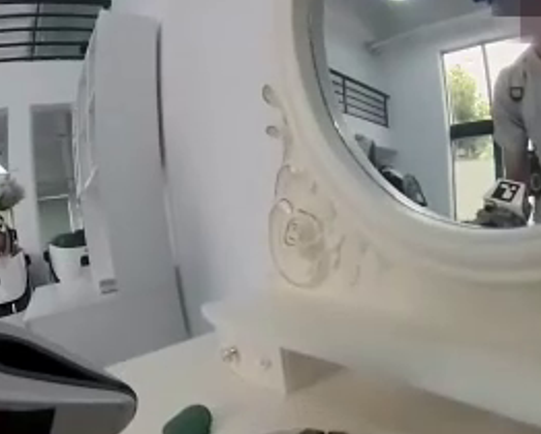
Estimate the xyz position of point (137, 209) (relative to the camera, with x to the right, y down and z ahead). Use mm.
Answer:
(-529, -39, 1240)

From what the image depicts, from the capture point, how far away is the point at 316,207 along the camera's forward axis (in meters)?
0.42

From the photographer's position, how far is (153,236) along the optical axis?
1268 mm

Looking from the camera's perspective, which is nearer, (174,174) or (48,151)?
(174,174)

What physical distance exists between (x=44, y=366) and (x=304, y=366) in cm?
28.0

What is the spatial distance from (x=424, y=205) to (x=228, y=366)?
354mm

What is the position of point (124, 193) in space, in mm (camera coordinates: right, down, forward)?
(-569, -104, 1217)

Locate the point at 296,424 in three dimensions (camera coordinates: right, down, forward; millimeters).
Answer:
(21, 210, 273)

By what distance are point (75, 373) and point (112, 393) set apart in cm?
2.8

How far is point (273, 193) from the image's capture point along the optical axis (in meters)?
0.49

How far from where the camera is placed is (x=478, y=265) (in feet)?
0.78

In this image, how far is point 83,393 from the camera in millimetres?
130

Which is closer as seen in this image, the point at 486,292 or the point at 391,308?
the point at 486,292

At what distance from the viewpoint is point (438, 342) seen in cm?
23.5

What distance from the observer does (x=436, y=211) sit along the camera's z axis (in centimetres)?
31.1

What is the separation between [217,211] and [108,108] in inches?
27.95

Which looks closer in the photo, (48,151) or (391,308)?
(391,308)

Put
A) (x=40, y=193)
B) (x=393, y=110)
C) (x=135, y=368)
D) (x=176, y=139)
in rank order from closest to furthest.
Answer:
(x=393, y=110)
(x=135, y=368)
(x=176, y=139)
(x=40, y=193)

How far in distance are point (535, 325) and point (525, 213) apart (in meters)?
0.10

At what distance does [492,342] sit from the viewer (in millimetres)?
216

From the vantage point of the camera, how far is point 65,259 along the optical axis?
2166mm

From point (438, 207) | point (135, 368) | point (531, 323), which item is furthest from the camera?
point (135, 368)

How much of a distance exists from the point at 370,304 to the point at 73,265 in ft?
7.99
